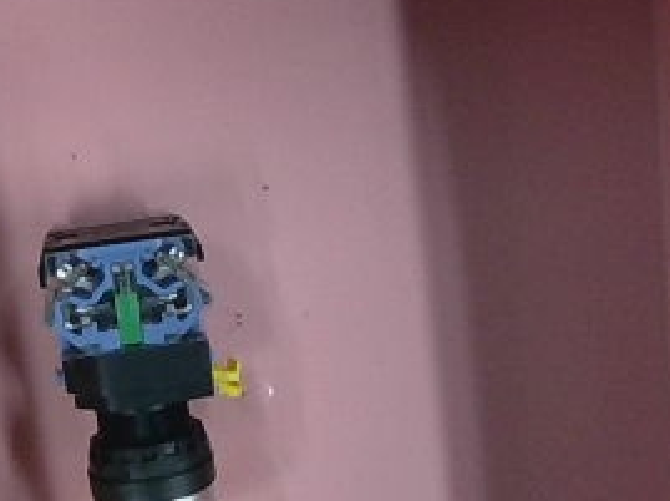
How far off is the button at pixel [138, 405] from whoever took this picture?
9.7 inches.

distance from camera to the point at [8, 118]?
10.2 inches.

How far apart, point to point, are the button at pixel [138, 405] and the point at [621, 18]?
5.8 inches.

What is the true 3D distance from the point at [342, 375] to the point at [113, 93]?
3.5 inches.

